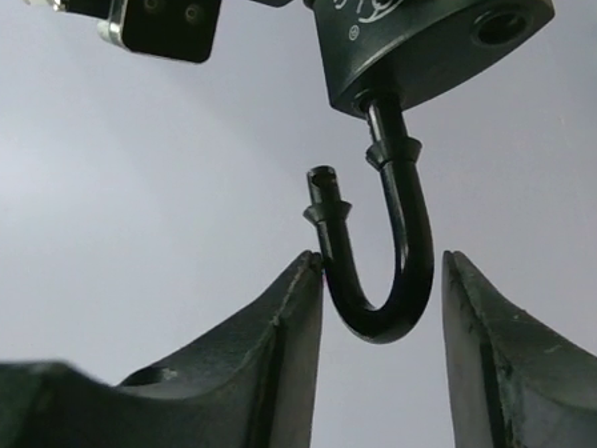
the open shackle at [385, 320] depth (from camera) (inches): 5.0
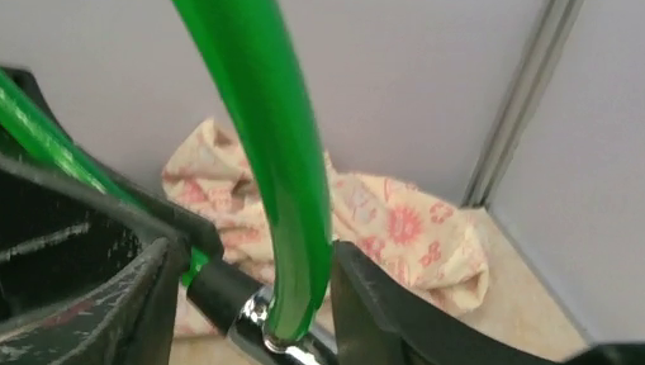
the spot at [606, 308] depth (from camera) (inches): 25.7
